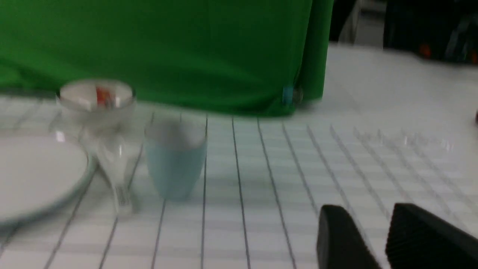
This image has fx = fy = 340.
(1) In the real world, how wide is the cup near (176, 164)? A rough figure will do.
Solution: 0.07 m
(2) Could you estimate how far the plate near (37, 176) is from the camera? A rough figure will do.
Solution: 0.41 m
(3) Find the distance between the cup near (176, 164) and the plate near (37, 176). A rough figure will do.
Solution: 0.18 m
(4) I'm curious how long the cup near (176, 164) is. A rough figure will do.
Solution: 0.10 m
